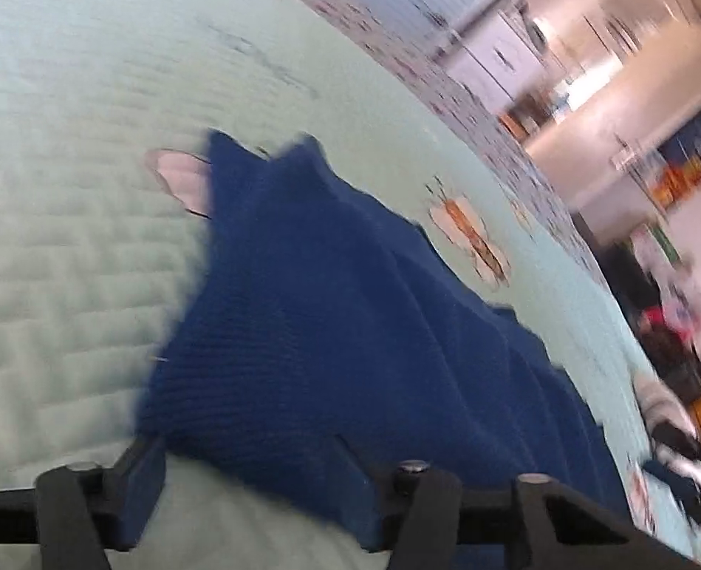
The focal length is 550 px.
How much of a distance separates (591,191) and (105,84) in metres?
2.868

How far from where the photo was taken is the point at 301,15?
27.42 inches

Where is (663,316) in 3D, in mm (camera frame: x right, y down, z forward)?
(1357, 113, 2078)

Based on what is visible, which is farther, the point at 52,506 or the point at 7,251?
the point at 7,251

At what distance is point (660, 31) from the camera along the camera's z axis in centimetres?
294.9

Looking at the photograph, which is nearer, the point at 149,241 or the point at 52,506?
the point at 52,506

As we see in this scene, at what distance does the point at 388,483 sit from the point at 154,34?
0.355 metres

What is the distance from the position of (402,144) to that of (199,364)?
0.490m

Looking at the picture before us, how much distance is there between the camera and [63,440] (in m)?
0.137

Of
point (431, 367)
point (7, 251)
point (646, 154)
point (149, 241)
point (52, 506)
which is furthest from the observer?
point (646, 154)

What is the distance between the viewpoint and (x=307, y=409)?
195 mm

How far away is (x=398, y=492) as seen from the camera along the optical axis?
99mm

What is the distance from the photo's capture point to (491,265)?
58.6cm

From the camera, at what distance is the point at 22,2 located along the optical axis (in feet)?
0.818

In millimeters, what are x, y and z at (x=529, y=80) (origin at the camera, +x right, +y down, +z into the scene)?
(899, -973, 2438)

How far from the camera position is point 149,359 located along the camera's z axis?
0.591 feet

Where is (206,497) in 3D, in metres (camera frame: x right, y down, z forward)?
(-0.045, 0.068, 0.163)

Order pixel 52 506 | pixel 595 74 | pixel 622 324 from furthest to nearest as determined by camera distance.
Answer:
pixel 595 74, pixel 622 324, pixel 52 506

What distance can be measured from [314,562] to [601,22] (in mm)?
3735

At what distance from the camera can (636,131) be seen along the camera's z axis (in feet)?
8.751

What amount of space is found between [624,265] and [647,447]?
1425 millimetres

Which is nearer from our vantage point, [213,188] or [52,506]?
[52,506]

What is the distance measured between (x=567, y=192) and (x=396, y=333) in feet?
9.590
